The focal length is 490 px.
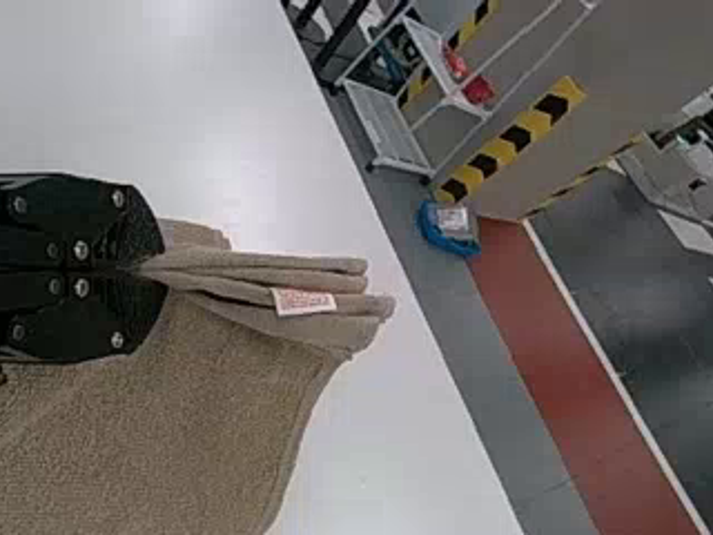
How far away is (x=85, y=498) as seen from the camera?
0.747 ft

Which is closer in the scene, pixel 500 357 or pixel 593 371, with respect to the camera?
pixel 500 357

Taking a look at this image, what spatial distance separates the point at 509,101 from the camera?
220.2cm

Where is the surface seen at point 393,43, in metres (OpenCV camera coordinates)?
(0.205, -1.280, 2.766)

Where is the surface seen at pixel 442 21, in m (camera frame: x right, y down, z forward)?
(0.433, -1.258, 2.483)

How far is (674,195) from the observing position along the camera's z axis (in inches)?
245.11

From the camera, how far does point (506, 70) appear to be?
2227mm

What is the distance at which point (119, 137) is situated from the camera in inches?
15.63

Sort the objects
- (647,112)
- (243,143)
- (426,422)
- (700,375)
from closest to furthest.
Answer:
(426,422), (243,143), (647,112), (700,375)

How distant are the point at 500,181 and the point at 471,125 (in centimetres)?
32.8

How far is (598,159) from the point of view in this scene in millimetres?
2570

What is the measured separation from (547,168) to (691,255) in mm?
4002

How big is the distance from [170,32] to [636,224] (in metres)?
5.113

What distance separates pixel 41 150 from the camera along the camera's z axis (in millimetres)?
345

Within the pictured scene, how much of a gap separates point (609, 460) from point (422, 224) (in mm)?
1327

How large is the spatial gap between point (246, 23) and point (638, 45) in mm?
1814

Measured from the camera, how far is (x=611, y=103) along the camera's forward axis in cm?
217.2

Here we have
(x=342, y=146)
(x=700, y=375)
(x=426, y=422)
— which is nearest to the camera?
(x=426, y=422)

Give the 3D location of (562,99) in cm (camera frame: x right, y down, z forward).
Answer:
(84.6, -69.5, 203.7)

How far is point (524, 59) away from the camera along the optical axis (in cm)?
216.8

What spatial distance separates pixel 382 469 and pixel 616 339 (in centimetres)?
299.3

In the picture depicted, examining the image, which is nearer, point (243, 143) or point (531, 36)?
point (243, 143)

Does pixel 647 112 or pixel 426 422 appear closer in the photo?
pixel 426 422
